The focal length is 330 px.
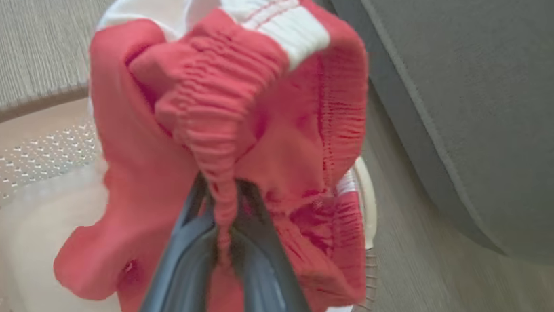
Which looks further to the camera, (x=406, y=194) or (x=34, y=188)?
(x=406, y=194)

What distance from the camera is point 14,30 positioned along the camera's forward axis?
0.358m

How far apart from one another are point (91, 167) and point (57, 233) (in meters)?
0.065

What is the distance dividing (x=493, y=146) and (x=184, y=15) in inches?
12.08

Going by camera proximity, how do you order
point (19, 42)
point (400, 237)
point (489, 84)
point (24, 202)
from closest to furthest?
point (24, 202)
point (489, 84)
point (19, 42)
point (400, 237)

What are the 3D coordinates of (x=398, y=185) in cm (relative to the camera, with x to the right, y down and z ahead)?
(16.5, 4.0, 48.9)

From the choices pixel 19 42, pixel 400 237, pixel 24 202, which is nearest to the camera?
pixel 24 202

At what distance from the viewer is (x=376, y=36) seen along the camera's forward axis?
0.376m

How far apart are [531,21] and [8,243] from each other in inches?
17.36

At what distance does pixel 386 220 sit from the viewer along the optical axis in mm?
470

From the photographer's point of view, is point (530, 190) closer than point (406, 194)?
Yes

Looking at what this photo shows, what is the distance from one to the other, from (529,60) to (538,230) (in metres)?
0.151

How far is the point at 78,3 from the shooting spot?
0.395m

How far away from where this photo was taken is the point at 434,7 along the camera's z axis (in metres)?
0.311

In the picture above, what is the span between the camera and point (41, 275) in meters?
0.271

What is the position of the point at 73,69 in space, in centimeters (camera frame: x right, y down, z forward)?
(-24.8, -10.5, 37.3)

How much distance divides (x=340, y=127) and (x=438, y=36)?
253mm

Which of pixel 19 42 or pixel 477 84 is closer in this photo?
pixel 477 84

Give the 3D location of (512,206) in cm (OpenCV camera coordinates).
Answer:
(20.9, 4.5, 32.4)

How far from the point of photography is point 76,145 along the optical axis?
9.75 inches

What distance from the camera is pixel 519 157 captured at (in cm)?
30.2

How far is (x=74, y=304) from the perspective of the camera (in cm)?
27.9

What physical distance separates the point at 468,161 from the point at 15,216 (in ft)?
1.328
